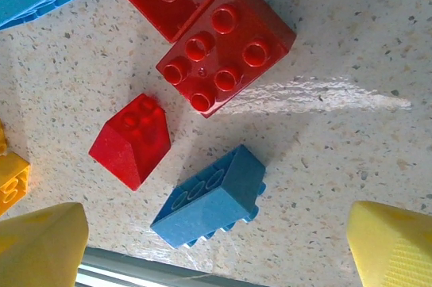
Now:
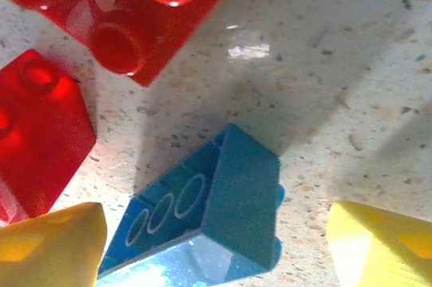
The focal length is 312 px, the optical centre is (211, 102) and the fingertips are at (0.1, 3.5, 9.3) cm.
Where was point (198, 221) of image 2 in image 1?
[218, 185]
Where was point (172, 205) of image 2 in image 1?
[204, 184]
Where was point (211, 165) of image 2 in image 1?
[227, 164]
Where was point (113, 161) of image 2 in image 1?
[170, 161]
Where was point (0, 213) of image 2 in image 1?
[125, 175]
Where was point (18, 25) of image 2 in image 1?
[143, 80]
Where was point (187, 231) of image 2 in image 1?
[212, 189]
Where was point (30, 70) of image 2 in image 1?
[144, 102]
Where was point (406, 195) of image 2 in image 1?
[333, 198]
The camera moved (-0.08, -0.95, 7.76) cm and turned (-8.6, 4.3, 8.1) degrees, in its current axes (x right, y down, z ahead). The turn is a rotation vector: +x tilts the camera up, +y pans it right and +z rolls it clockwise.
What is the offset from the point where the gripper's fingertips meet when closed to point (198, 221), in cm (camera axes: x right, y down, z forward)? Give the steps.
In image 1: (218, 185)
Lens distortion: small
With the camera's turn undone = (218, 185) rotated by (8.6, -4.3, -8.1) degrees = (203, 136)
Parallax in y = 136 − 221 = -85 px
Pixels from centre = 136 − 102 = 34 px
Depth = (focal length × move down − pixels from centre × move ahead) / parallax = (312 × (-0.95) − 34 × 7.76) / (-85) = (-296.4 − 263.84) / (-85) = -560.24 / (-85) = 6.6 cm
Right of the camera = (x − centre x) × depth / focal length = (198 − 211) × 6.6 / 312 = -0.3 cm
Down from the camera = (y − centre y) × depth / focal length = (221 − 102) × 6.6 / 312 = 2.5 cm
From the fingertips = (right, down, depth) − fingertips = (-0.3, 2.5, 6.6) − (0.1, 3.5, 9.3) = (-0.4, -1.0, -2.7) cm
Would closing now pinch that exact spot? no
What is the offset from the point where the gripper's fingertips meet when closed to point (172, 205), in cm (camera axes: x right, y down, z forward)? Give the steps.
In image 1: (204, 184)
Lens distortion: small
With the camera's turn undone = (204, 184) rotated by (8.6, -4.3, -8.1) degrees = (189, 138)
Parallax in y = 138 − 205 = -67 px
Pixels from centre = 138 − 102 = 36 px
Depth = (focal length × move down − pixels from centre × move ahead) / parallax = (312 × (-0.95) − 36 × 7.76) / (-67) = (-296.4 − 279.36) / (-67) = -575.76 / (-67) = 8.6 cm
Right of the camera = (x − centre x) × depth / focal length = (172 − 211) × 8.6 / 312 = -1.1 cm
Down from the camera = (y − centre y) × depth / focal length = (205 − 102) × 8.6 / 312 = 2.8 cm
From the fingertips = (right, down, depth) − fingertips = (-1.1, 2.8, 8.6) − (0.1, 3.5, 9.3) = (-1.2, -0.7, -0.7) cm
Would closing now pinch that exact spot? yes
